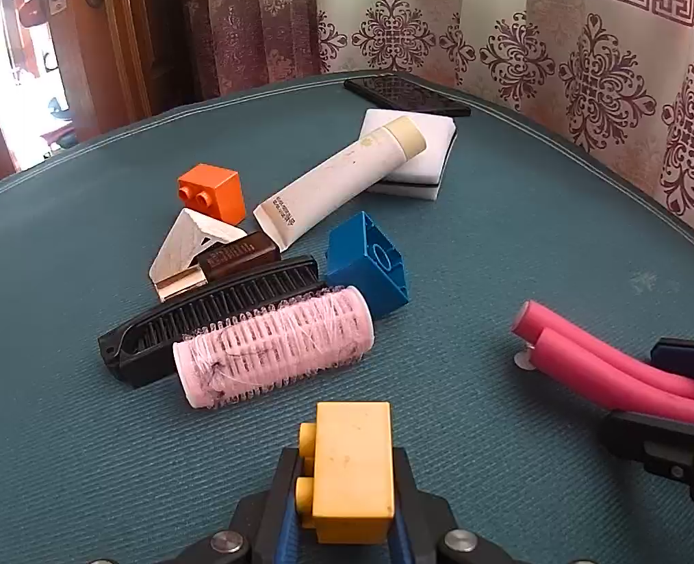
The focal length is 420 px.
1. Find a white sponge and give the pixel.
column 417, row 159
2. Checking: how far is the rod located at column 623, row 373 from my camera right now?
12.9 cm
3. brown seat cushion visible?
Nope
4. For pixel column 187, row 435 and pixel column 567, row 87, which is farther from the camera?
Pixel column 567, row 87
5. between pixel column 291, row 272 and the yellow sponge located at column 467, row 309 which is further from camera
Not found
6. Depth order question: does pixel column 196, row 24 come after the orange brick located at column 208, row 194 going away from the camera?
Yep
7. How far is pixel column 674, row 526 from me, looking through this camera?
9.9 cm
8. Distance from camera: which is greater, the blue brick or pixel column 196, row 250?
Pixel column 196, row 250
